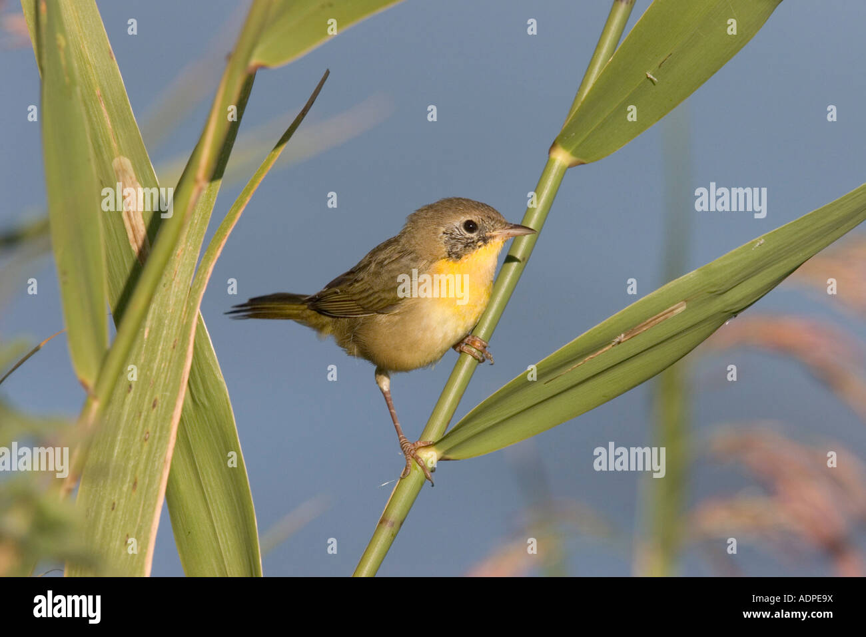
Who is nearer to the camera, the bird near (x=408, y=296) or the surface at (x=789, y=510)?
the surface at (x=789, y=510)
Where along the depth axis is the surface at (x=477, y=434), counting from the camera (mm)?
290 mm
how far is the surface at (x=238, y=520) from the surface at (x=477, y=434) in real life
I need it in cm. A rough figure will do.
6 cm
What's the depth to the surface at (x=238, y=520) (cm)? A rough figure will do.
28 cm
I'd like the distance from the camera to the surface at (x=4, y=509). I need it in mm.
207 mm
